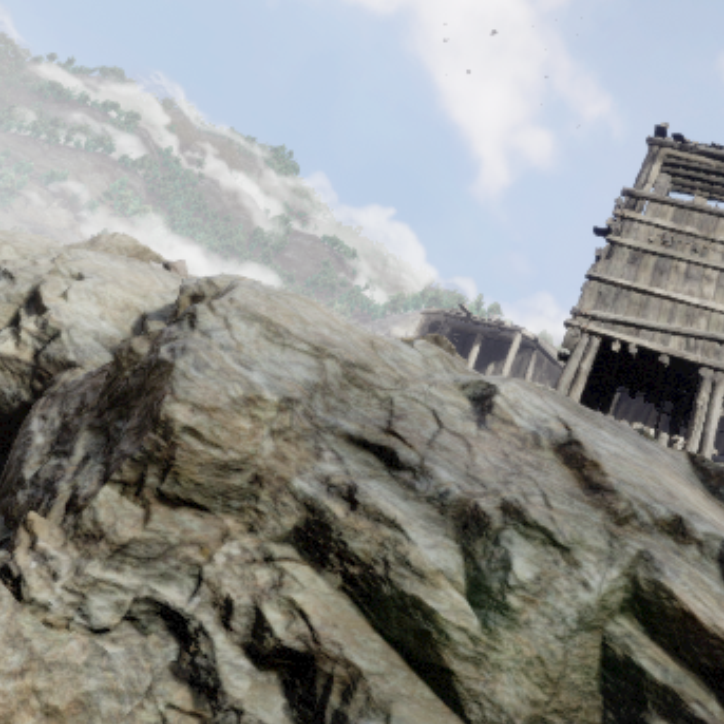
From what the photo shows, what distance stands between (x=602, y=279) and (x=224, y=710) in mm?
12352

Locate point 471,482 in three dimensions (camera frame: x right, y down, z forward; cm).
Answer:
(107, 113, 634)

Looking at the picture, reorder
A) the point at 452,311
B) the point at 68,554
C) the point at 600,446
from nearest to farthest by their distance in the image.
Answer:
the point at 68,554 → the point at 600,446 → the point at 452,311

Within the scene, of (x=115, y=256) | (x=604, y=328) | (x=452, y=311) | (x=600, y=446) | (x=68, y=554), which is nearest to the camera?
(x=68, y=554)

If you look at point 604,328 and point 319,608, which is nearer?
point 319,608

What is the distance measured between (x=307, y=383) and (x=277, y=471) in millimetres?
990

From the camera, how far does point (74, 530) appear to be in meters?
5.76

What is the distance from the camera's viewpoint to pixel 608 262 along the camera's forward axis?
49.4ft

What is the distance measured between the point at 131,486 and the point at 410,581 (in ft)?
7.78

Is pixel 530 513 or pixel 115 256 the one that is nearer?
pixel 530 513

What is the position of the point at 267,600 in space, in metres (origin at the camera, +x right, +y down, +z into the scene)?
(-0.69, 1.86, 5.62)

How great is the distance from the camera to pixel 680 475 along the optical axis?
7.66m

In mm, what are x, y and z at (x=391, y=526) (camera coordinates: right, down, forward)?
(289, 1359, 5732)

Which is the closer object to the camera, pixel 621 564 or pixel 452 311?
pixel 621 564

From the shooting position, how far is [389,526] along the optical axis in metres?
5.74

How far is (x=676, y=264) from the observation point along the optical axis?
1447 cm

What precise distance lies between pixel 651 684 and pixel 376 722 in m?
2.29

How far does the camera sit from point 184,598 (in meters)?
5.72

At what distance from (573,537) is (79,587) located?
12.7 ft

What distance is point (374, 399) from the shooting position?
23.8ft

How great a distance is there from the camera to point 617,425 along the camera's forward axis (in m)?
8.38

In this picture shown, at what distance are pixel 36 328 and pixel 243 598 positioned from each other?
19.5 ft

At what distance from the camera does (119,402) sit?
6916 mm
